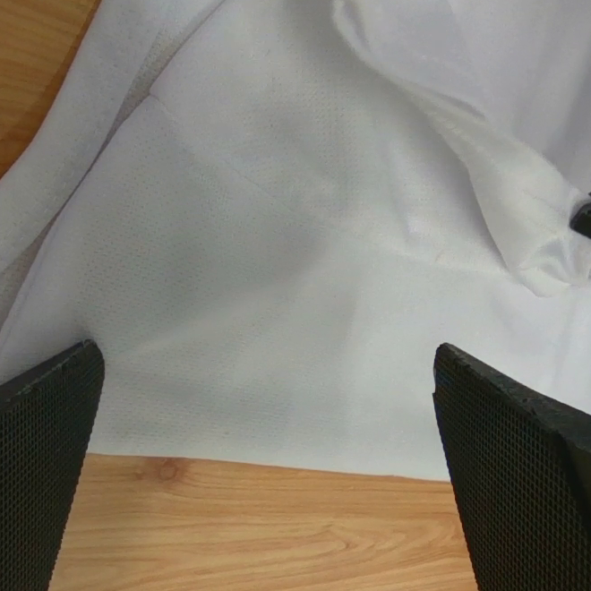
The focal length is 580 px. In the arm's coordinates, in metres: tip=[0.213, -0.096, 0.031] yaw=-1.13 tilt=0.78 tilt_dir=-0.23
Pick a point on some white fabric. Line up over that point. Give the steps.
White fabric: at (305, 228)
Where the gripper would land: (221, 326)
Offset right in the image ≈ 0.029 m
Offset up in the image ≈ 0.026 m
Image right, in the arm's axes = (cos(yaw), sin(yaw)) = (cos(-1.13), sin(-1.13)) = (0.427, -0.904)
Image up, in the arm's axes = (-sin(yaw), cos(yaw)) = (0.904, 0.427)
Move = offset right × image right + offset up × image up = 0.029 × (0.427, -0.904) + 0.026 × (0.904, 0.427) = (0.036, -0.015) m
Goal = tip + move = (0.213, -0.096) + (0.036, -0.015) = (0.249, -0.111) m
Distance to move = √(0.036² + (-0.015)²) = 0.039 m
Lined up before the move (within 0.02 m)? 0.039 ≥ 0.02, so no
